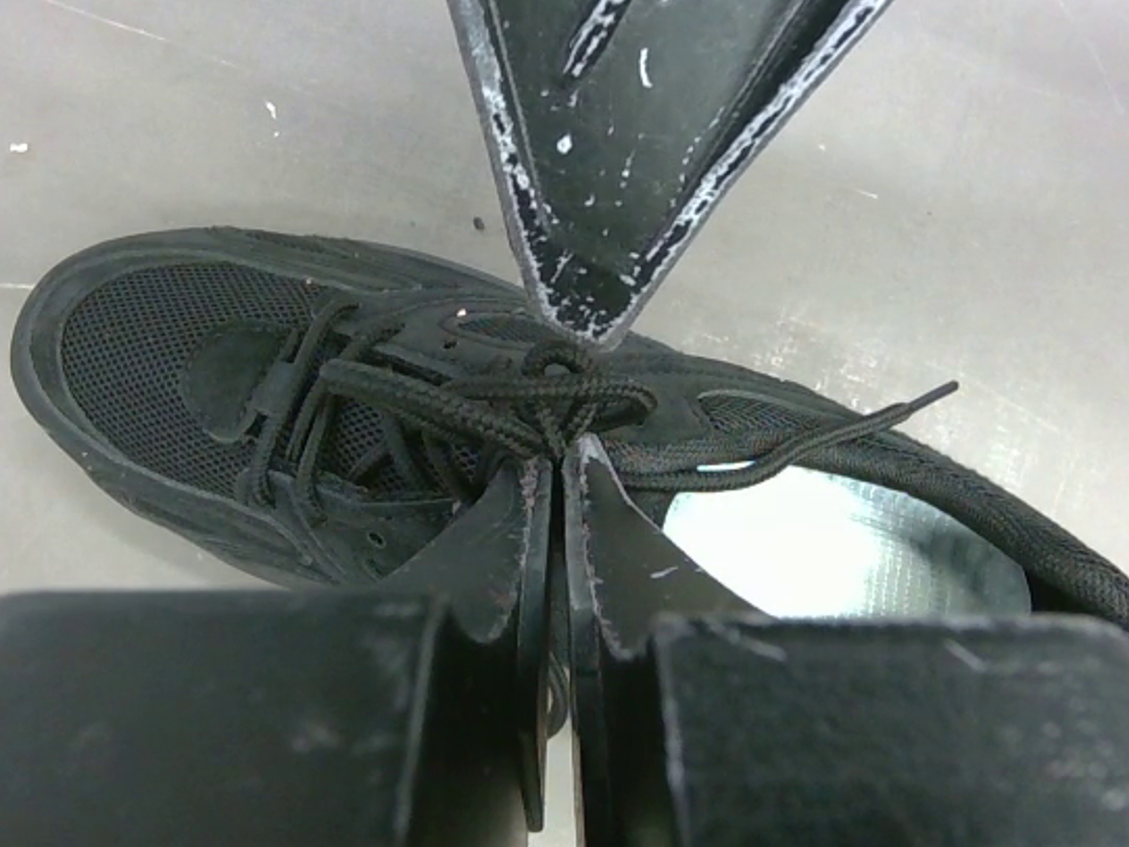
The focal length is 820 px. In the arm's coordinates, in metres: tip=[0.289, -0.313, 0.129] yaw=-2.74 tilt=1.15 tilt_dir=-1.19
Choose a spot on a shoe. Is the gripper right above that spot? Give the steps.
Shoe: pixel (299, 401)
Spot straight below the gripper: (551, 509)
Error right in the image ≈ -0.056 m
Error up in the image ≈ 0.016 m
Image right, in the arm's axes = (cos(yaw), sin(yaw)) = (cos(-2.74), sin(-2.74)) = (-0.920, -0.391)
Image up, in the arm's axes = (-sin(yaw), cos(yaw)) = (0.391, -0.920)
Move = error right · image right + error up · image up = -0.056 · (-0.920, -0.391) + 0.016 · (0.391, -0.920) = (0.058, 0.007) m
Goal = tip + move = (0.289, -0.313) + (0.058, 0.007) = (0.347, -0.306) m
Distance to move = √(0.058² + 0.007²) = 0.058 m
Lined up (within 0.02 m)? 0.058 ≥ 0.02, so no
